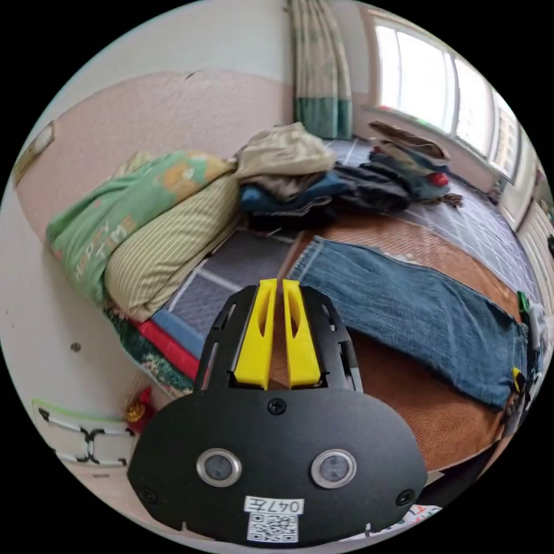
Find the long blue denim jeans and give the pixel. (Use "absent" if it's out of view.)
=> 415,312
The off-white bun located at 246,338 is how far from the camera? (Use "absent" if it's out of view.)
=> absent
